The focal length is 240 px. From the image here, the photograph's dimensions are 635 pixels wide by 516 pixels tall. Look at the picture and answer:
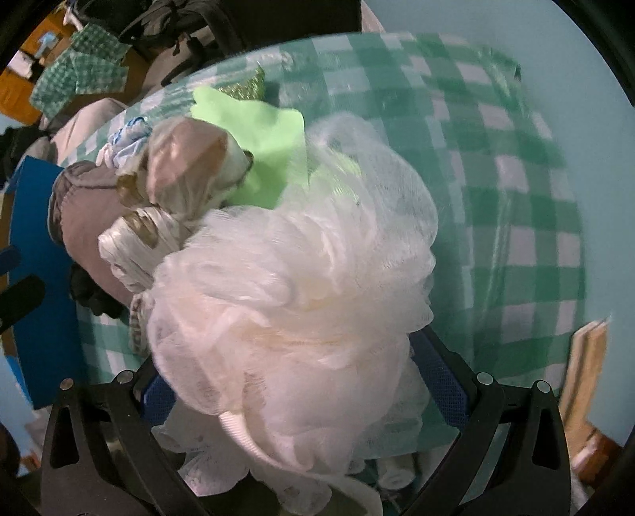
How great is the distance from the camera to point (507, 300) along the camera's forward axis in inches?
6.05

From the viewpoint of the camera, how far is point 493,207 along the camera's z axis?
15.9 cm

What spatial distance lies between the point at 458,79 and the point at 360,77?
0.353ft

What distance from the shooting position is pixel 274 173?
16.4 cm

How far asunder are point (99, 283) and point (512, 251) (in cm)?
34.0

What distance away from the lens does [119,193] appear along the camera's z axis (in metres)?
0.104

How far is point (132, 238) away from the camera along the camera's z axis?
10.2 centimetres

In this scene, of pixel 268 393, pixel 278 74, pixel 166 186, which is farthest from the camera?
pixel 278 74

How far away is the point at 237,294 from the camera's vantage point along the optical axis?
3.04 inches

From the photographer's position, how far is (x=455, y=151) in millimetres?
167

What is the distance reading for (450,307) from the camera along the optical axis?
0.536ft

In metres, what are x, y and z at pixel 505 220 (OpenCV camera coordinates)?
(0.169, -0.032, 0.157)

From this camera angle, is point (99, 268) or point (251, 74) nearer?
point (99, 268)

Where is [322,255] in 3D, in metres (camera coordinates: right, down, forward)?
(0.005, 0.000, 0.085)

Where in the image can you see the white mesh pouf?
(293,270)

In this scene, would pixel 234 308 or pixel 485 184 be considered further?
pixel 485 184

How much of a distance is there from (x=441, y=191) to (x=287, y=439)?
19.1cm

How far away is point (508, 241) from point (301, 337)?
19.5cm
